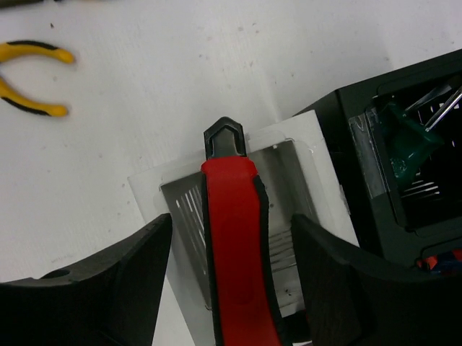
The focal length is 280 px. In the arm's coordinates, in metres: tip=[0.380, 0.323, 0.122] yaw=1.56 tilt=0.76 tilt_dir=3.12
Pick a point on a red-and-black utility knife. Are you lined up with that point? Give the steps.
Red-and-black utility knife: pixel (247, 320)
Going straight down, the gripper lands at: (230, 219)
Offset right in the picture ~ 0.007 m
Offset up in the picture ~ -0.042 m
Picture right, in the arm's axes = (cos(yaw), sin(yaw)) = (cos(1.56), sin(1.56)) = (0.011, 1.000)
Picture up, in the arm's axes = (-sin(yaw), cos(yaw)) = (-1.000, 0.011)
Move = offset right * picture right + offset up * picture up = 0.007 * (0.011, 1.000) + (-0.042) * (-1.000, 0.011) = (0.042, 0.007) m
Goal = tip + move = (0.380, 0.323) + (0.042, 0.007) = (0.422, 0.330) m
Distance to move = sqrt(0.042**2 + 0.007**2) = 0.043 m
Lined up (within 0.02 m)? 0.043 >= 0.02, so no
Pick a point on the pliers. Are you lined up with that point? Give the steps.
Pliers: pixel (18, 48)
Going straight down, the gripper lands at: (230, 219)
Offset right in the picture ~ -0.190 m
Offset up in the picture ~ 0.131 m
Picture right, in the arm's axes = (cos(yaw), sin(yaw)) = (cos(1.56), sin(1.56)) = (0.011, 1.000)
Picture up, in the arm's axes = (-sin(yaw), cos(yaw)) = (-1.000, 0.011)
Move = offset right * picture right + offset up * picture up = -0.190 * (0.011, 1.000) + 0.131 * (-1.000, 0.011) = (-0.133, -0.189) m
Goal = tip + move = (0.380, 0.323) + (-0.133, -0.189) = (0.247, 0.134) m
Distance to move = sqrt((-0.133)**2 + (-0.189)**2) = 0.231 m
Lined up (within 0.02 m)? 0.231 >= 0.02, so no
